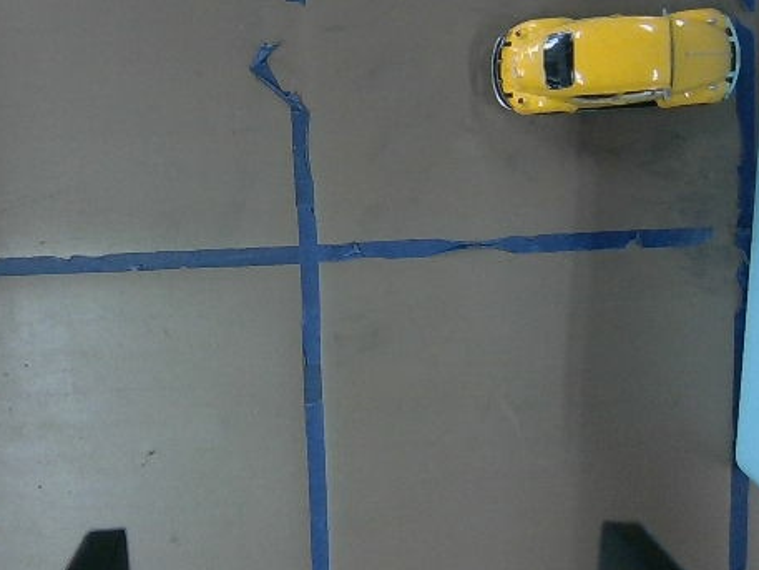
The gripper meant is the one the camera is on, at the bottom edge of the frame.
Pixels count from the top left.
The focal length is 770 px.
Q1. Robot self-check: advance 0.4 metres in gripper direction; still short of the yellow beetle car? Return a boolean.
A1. False

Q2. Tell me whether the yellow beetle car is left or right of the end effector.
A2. Right.

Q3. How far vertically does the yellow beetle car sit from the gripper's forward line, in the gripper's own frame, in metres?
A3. 0.136 metres up.

